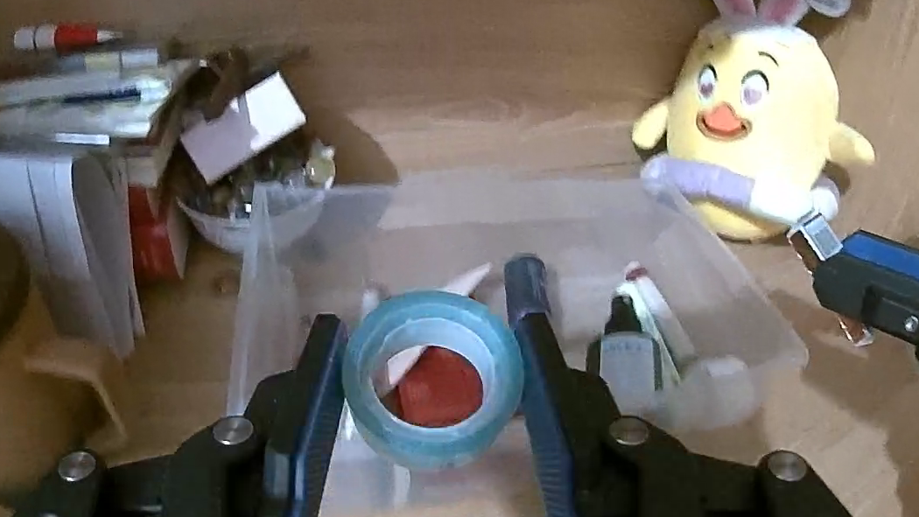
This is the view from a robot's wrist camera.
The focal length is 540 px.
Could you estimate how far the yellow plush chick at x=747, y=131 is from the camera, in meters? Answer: 0.348 meters
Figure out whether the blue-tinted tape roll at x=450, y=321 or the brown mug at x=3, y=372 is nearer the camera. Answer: the blue-tinted tape roll
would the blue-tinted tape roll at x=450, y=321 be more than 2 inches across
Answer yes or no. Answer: no
